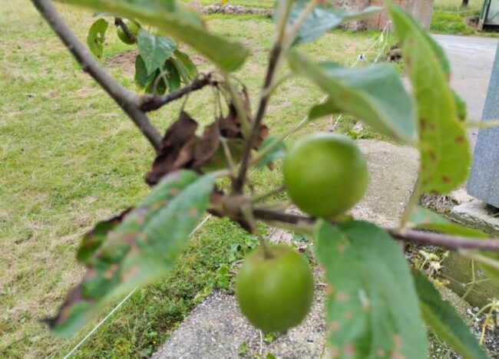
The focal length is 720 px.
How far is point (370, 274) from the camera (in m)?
0.263
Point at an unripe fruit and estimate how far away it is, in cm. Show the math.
Position in the image: (275, 288)
Endpoints: (273, 331), (276, 245)
Size in the image = √((276 − 273)² + (331 − 245)²) = 86 px
Real size ≈ 3.4 cm
Depth = focal length × real size ÷ size in the image = 720 × 3.4 ÷ 86 = 28.5 cm
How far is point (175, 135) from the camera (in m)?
0.300
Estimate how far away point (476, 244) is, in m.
0.270
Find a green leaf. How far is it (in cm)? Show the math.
Position in the image: (434, 109)
Endpoints: (397, 6), (452, 189)
Size in the image = √((452 − 397)² + (189 − 6)²) = 191 px
Real size ≈ 6.9 cm
Depth = focal length × real size ÷ size in the image = 720 × 6.9 ÷ 191 = 26.0 cm
